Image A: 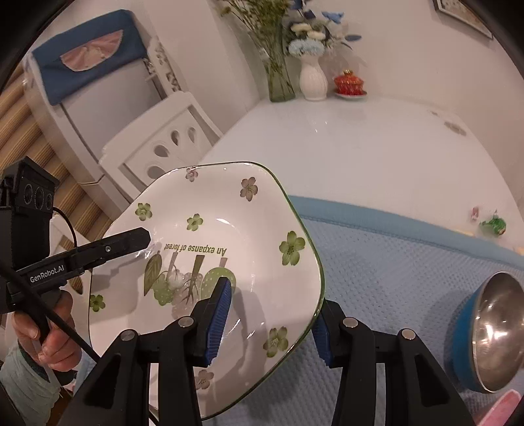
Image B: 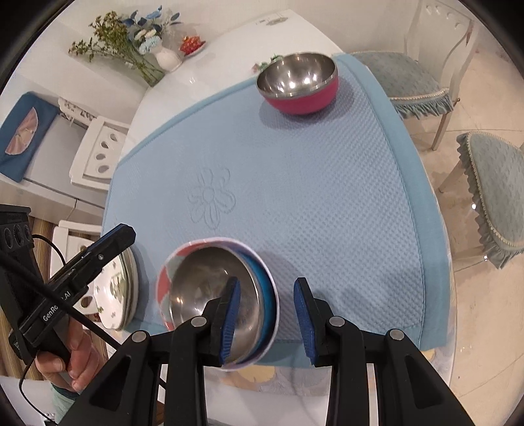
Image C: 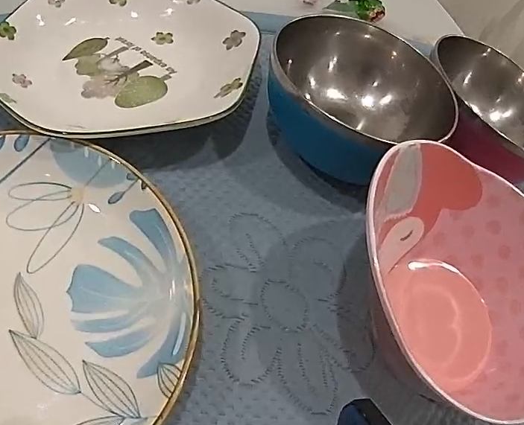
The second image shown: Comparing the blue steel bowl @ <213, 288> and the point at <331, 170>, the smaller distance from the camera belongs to the blue steel bowl @ <213, 288>.
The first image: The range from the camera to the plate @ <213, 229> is 0.158 m.
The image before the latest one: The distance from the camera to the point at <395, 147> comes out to 0.196 m.
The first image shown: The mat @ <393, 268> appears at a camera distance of 0.182 m.
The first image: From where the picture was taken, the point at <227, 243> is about 0.148 m away.
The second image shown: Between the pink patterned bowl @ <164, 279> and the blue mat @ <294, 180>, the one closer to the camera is the pink patterned bowl.
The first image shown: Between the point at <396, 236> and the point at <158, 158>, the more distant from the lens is the point at <158, 158>.
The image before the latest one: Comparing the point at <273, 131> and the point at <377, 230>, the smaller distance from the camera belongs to the point at <377, 230>.
